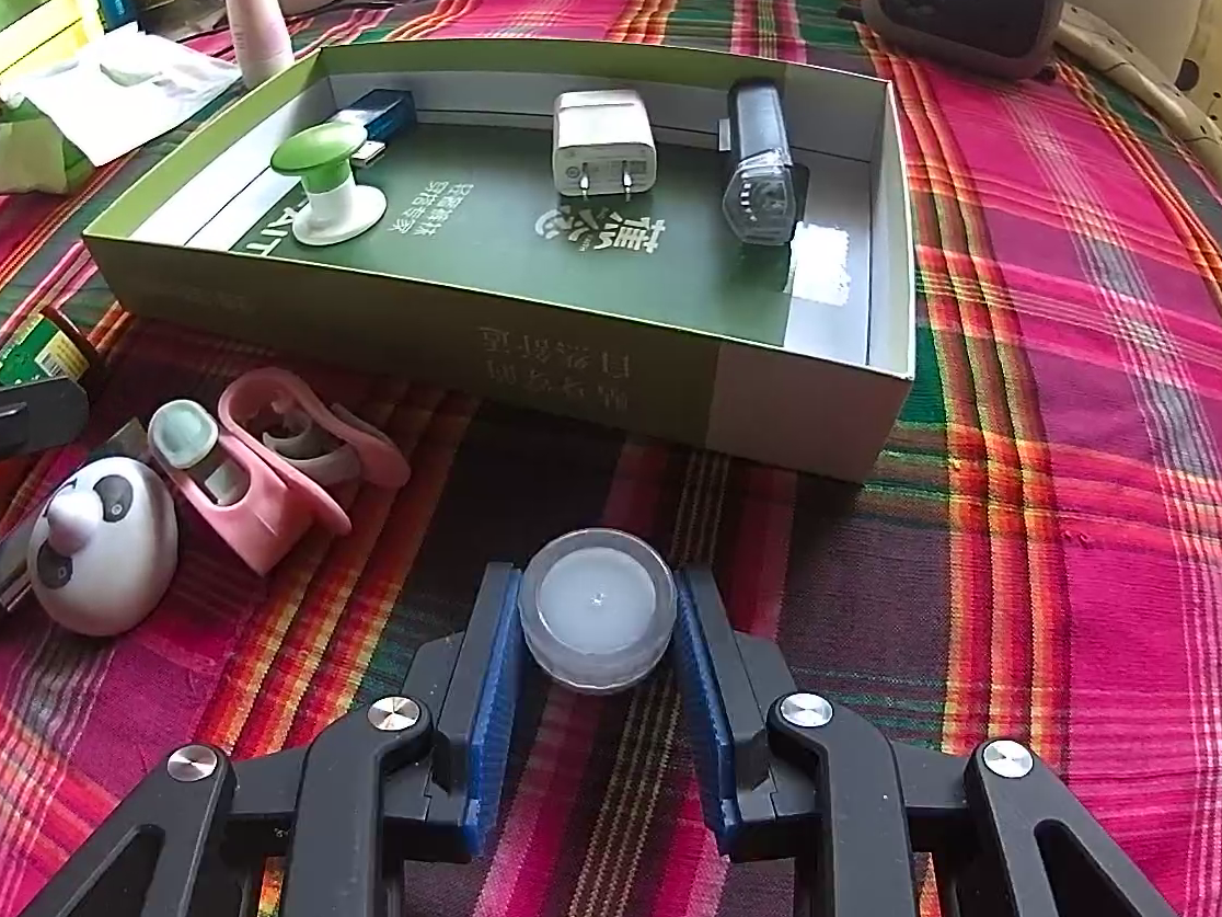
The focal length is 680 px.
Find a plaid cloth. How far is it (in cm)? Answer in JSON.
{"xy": [1120, 541], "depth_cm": 12.5}
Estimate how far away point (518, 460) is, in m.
0.152
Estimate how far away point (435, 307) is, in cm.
14.2
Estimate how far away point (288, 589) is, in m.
0.134
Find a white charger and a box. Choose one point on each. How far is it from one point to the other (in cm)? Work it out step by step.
White charger: pixel (603, 141), depth: about 20.0 cm
Box: pixel (652, 279), depth: about 18.7 cm
Gap across the image: about 4.9 cm
Depth gap = 20.0 - 18.7 = 1.3 cm
Total distance = sqrt(gap across the image^2 + depth gap^2) = sqrt(4.9^2 + 1.3^2) = 5.1 cm
